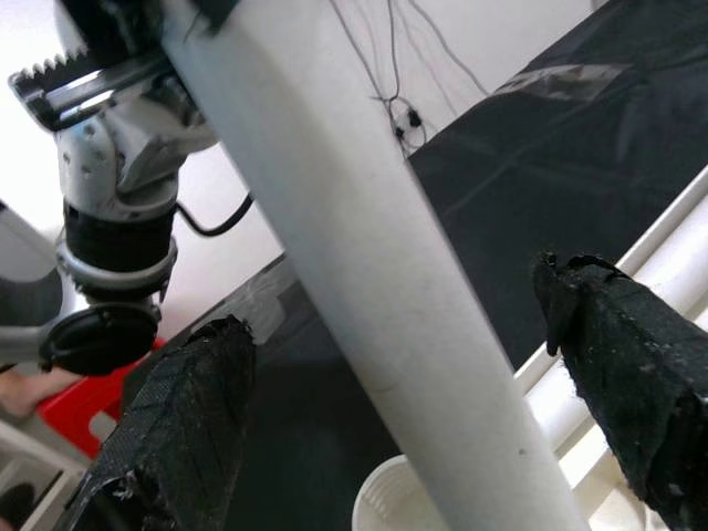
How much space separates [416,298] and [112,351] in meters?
0.253

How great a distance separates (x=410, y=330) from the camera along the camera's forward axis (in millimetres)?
100

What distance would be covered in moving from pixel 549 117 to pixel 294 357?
1.315 feet

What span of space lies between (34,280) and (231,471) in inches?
10.27

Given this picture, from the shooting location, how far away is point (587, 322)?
8.2cm

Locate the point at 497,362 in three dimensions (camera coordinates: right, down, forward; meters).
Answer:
(0.034, 0.025, 0.108)

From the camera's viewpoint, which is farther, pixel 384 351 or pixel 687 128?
pixel 687 128

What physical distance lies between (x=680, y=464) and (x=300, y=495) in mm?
289

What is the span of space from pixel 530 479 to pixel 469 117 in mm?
602

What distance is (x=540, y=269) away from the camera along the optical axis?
0.099m

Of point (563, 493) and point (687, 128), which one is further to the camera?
point (687, 128)

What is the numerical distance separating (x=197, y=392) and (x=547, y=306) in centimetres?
7.1

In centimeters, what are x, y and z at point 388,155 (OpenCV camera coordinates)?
(0.7, -2.4, 10.3)

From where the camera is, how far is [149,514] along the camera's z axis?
0.205ft

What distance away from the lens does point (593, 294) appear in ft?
0.265

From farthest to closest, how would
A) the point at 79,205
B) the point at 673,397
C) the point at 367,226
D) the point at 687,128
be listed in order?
the point at 687,128 > the point at 79,205 > the point at 367,226 > the point at 673,397

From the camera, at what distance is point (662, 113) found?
16.90 inches

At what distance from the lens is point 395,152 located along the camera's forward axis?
0.106m

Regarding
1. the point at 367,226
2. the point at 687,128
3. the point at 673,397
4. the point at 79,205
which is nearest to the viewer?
the point at 673,397

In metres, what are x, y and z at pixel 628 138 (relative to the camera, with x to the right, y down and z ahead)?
(0.257, -0.115, 0.423)

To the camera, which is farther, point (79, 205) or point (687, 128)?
point (687, 128)

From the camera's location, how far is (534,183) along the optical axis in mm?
442

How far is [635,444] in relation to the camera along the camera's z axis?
7.0 cm
